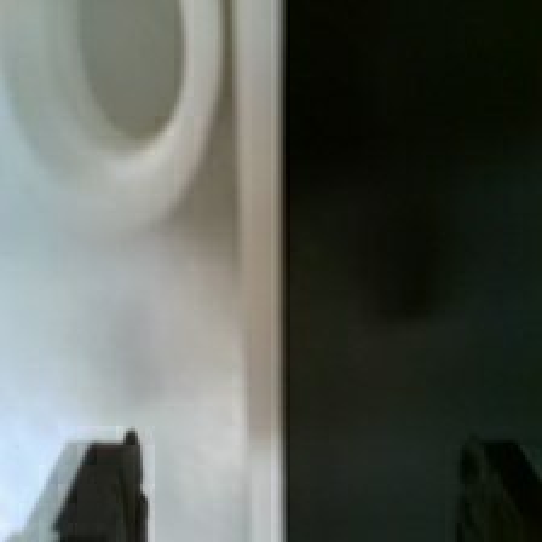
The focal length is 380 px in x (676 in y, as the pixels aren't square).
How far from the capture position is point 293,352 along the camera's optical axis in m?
0.11

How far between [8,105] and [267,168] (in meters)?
0.06

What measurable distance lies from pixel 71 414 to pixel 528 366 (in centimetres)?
13.1

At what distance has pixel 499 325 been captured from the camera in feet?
0.36

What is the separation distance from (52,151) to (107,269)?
19 millimetres

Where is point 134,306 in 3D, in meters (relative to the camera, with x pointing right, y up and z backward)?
(-0.036, -0.006, -0.097)

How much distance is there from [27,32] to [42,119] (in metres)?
0.01

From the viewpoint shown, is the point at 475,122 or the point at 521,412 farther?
the point at 521,412

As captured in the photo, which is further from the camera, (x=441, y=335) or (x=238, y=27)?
(x=441, y=335)

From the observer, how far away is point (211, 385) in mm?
104

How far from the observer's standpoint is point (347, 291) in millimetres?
104

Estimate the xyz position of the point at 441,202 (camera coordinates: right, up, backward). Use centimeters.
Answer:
(4.4, 1.0, -10.1)

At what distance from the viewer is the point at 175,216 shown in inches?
3.67

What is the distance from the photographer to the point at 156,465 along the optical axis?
107 mm

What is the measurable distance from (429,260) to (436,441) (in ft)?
0.11

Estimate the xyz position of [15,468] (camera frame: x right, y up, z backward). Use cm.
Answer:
(-6.9, -3.0, -10.2)

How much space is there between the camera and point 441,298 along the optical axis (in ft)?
0.35

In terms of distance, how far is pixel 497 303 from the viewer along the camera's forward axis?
0.359 ft

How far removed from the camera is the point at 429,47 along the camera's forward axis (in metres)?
0.09

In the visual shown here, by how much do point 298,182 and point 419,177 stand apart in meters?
0.03
